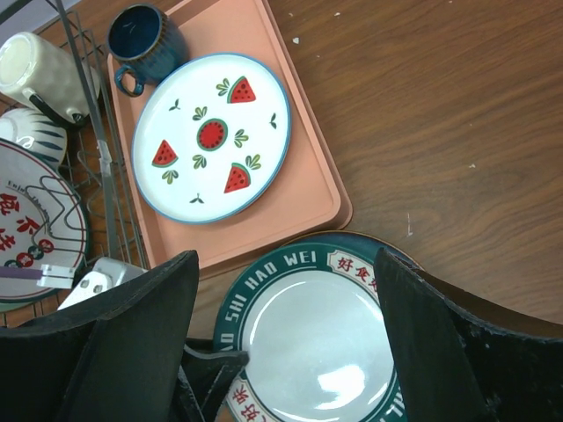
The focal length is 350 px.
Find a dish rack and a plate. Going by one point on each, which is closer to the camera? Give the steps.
Dish rack: pixel (92, 167), depth ≈ 49.2 cm
Plate: pixel (212, 135), depth ≈ 40.3 cm
Compare the depths: 40.3 < 49.2
Closer: plate
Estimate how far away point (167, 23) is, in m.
0.399
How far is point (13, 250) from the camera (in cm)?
39.6
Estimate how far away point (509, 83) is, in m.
0.335
